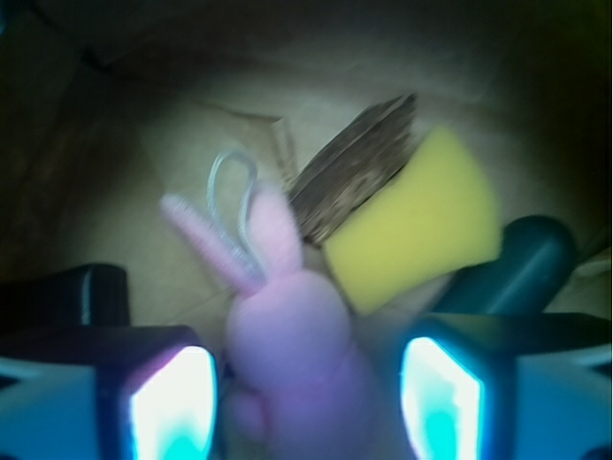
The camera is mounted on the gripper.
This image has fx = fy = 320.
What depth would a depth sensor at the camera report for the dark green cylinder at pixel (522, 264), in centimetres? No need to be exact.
9

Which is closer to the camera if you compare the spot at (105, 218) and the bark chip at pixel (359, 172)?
bark chip at pixel (359, 172)

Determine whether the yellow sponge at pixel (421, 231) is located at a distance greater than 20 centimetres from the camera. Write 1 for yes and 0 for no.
0

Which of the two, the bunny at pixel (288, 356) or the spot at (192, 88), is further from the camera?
spot at (192, 88)

